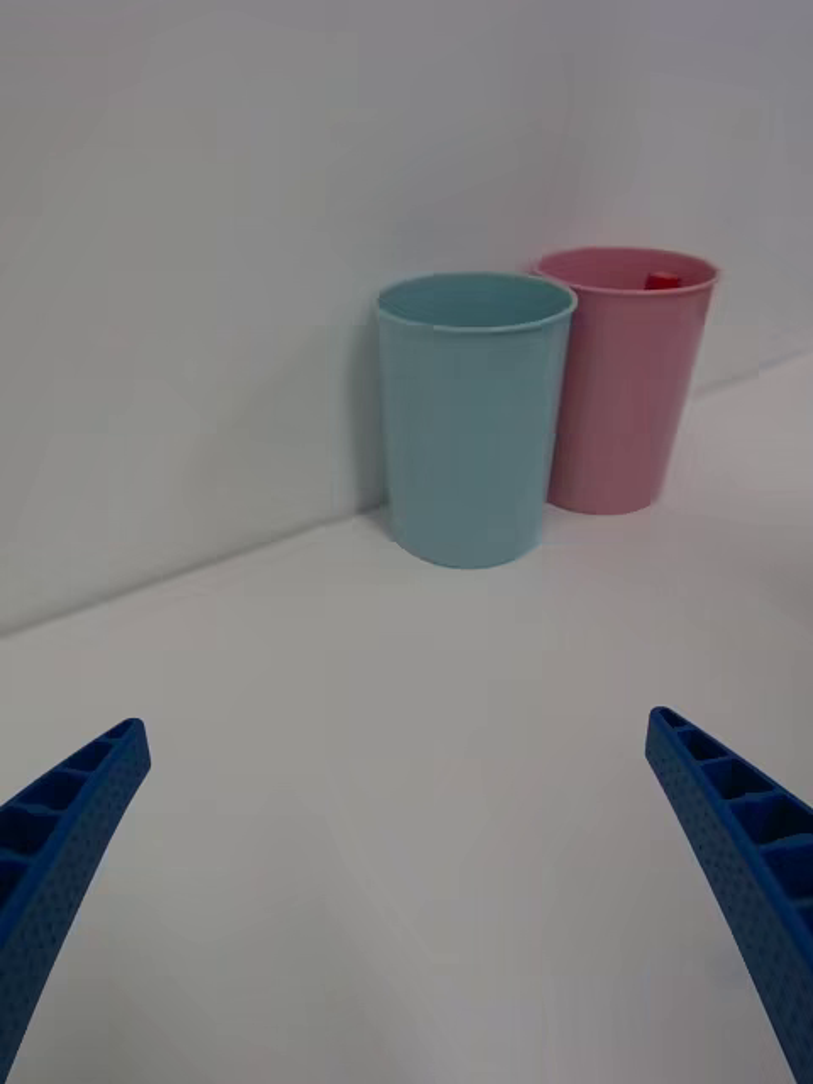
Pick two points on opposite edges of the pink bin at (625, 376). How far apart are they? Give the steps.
Physical size ≈ 26.7 cm
Opposite edges: (624, 248), (624, 514)
Size in pixels = 514 - 248 = 266 px
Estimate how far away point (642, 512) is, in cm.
67.0
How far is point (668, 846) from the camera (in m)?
0.368
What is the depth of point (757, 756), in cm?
41.4
